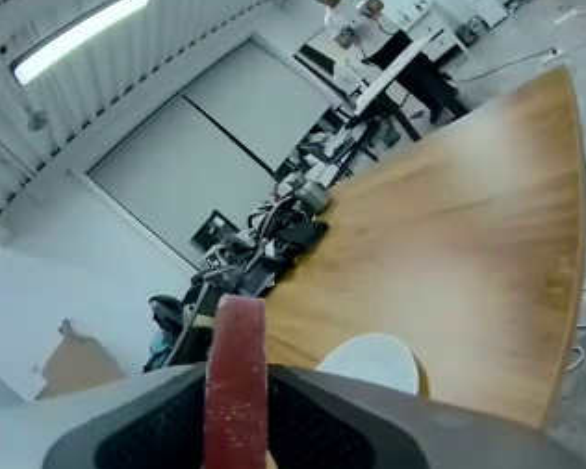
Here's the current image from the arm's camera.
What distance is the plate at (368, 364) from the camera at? 0.30 m.
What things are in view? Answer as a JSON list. ["wooden table", "white plate", "reddish strip", "gripper", "person", "ceiling light", "window blinds", "cluttered desk"]
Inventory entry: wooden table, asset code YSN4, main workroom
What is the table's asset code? YSN4
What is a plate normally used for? Serving food
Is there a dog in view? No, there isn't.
